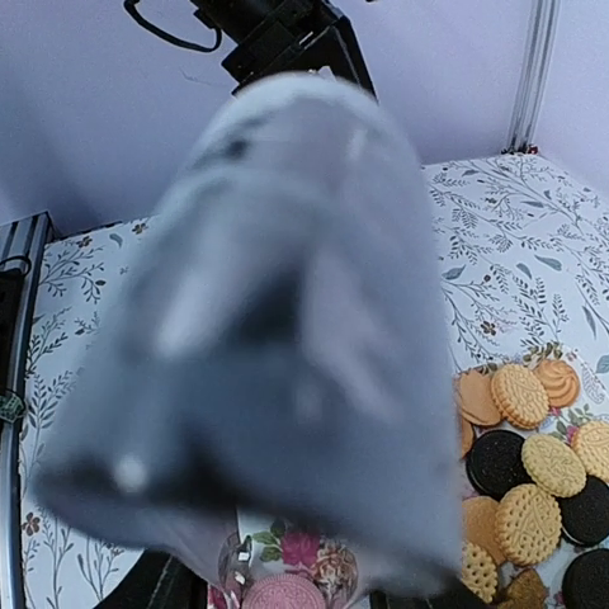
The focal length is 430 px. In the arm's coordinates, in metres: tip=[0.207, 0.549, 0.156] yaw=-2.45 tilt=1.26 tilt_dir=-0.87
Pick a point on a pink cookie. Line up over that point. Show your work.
Pink cookie: pixel (277, 590)
Spot straight below the gripper: (294, 597)
Gap right in the image ≈ -0.009 m
Gap up in the image ≈ 0.005 m
Image right, in the arm's axes = (cos(yaw), sin(yaw)) = (cos(-2.45), sin(-2.45)) = (-0.770, -0.638)
Image up, in the arm's axes = (-sin(yaw), cos(yaw)) = (0.638, -0.770)
Move = gap right · image right + gap up · image up = -0.009 · (-0.770, -0.638) + 0.005 · (0.638, -0.770) = (0.010, 0.002) m
New position = tip + move = (0.207, 0.549) + (0.010, 0.002) = (0.217, 0.551) m
Distance to move = √(0.010² + 0.002²) = 0.010 m
Lined up to begin with (within 0.02 m)? 0.010 < 0.02, so yes
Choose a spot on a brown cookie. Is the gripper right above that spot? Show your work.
Brown cookie: pixel (475, 400)
Spot straight below the gripper: (294, 597)
Gap right in the image ≈ 0.118 m
Gap up in the image ≈ 0.108 m
Image right, in the arm's axes = (cos(yaw), sin(yaw)) = (cos(-2.45), sin(-2.45)) = (-0.770, -0.638)
Image up, in the arm's axes = (-sin(yaw), cos(yaw)) = (0.638, -0.770)
Move = gap right · image right + gap up · image up = 0.118 · (-0.770, -0.638) + 0.108 · (0.638, -0.770) = (-0.022, -0.158) m
New position = tip + move = (0.207, 0.549) + (-0.022, -0.158) = (0.185, 0.391) m
Distance to move = √((-0.022)² + (-0.158)²) = 0.160 m
Lined up (within 0.02 m)? 0.160 ≥ 0.02, so no
